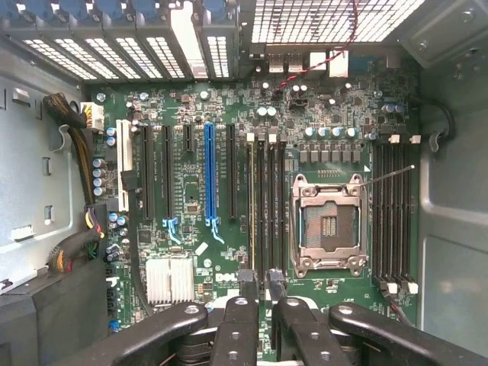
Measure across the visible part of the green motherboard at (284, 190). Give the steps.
Physical size ≈ 32.0 cm
Opposite edges: (97, 198), (416, 185)
Apparent size = √((416 − 97)² + (198 − 185)²) = 319 px
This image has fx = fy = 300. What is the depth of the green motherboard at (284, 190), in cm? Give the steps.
Depth = focal length × physical size / apparent size = 300 × 32.0 / 319 = 30.1 cm
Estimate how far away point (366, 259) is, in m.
0.30
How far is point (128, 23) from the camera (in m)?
0.18
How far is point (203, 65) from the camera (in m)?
0.26
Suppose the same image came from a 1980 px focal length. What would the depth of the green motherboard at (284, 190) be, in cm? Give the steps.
Depth = focal length × physical size / apparent size = 1980 × 32.0 / 319 = 198.6 cm
